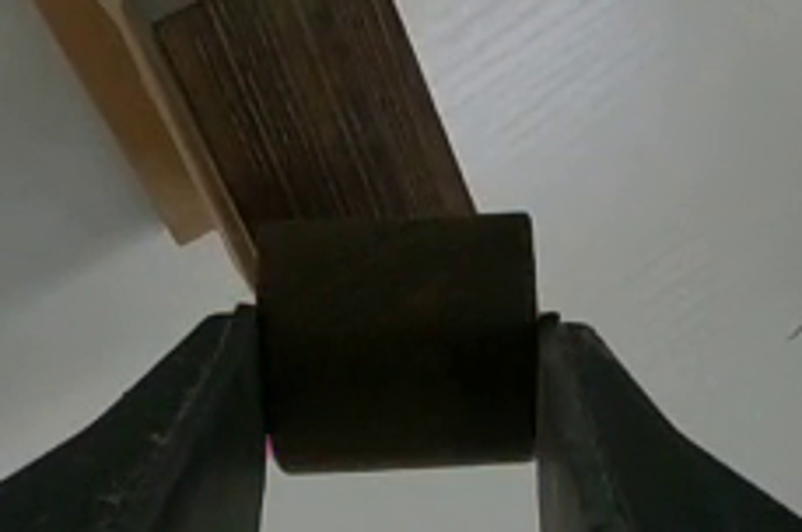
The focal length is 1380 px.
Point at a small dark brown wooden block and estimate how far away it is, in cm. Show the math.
Position in the image: (397, 323)
Endpoints: (395, 222), (404, 467)
Size in pixels = √((404 − 395)² + (467 − 222)²) = 245 px
Actual size ≈ 2.7 cm
Depth = focal length × actual size ÷ size in pixels = 1380 × 2.7 ÷ 245 = 15.2 cm
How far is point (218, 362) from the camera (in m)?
0.123
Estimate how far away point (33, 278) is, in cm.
27.6
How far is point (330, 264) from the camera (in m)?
0.146
